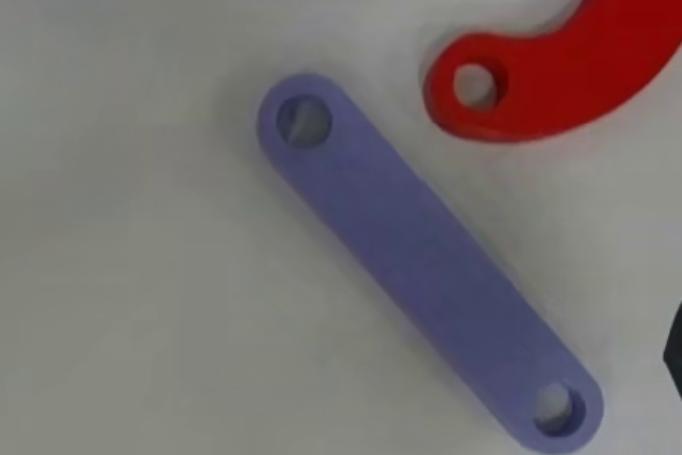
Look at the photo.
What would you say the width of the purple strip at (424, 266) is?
18 millimeters
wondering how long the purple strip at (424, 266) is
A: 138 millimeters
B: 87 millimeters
B
